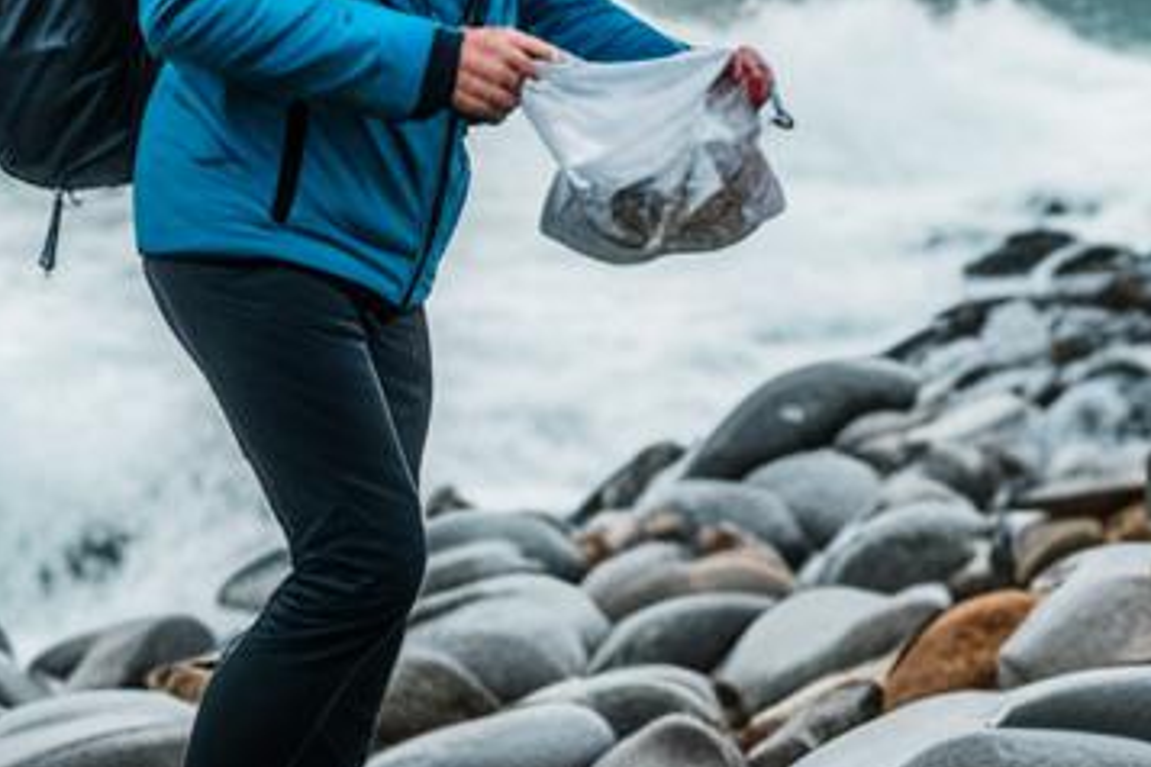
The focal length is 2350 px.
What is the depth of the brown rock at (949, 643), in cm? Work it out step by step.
Endpoints: (886, 709), (1031, 595)
Physical size ≈ 40.4 cm
Size in the image = √((1031 - 886)² + (709 - 595)²) = 184 px
Depth = focal length · physical size / size in the image = 2350 · 40.4 / 184 = 516.0 cm
